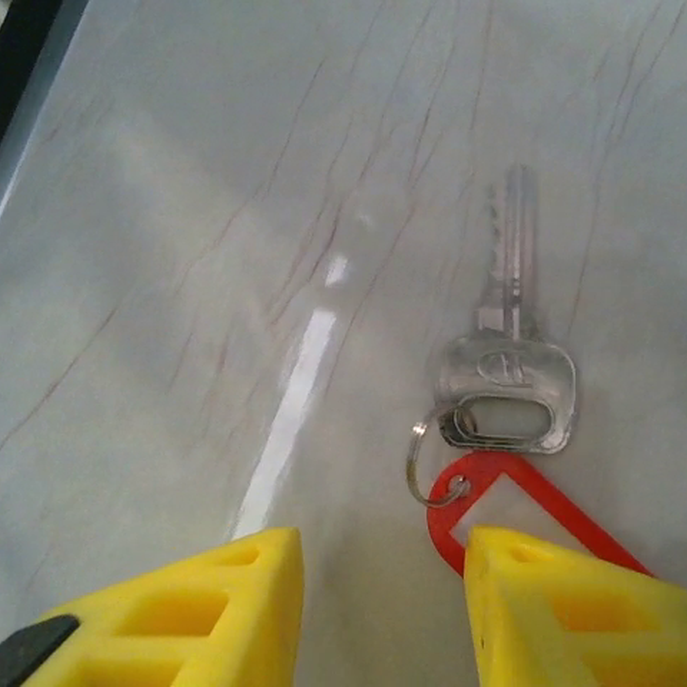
Query: What's the forward offset of the keys at (511, 375) from the fingertips along the tool axis (m)? No need to be exact.
Result: Approx. 0.02 metres.
Query: Which side would I find the red tag at (533, 513) on relative to my fingers, left or right?
Result: Pretty sure it's right.
Query: How far does the keys at (511, 375) sit to either side of the jaws (m)? No need to be exact.
Result: Roughly 0.02 metres right.
Query: What's the z-distance of the red tag at (533, 513) from the camera (m)? No need to be exact.
Result: 0.09 metres.
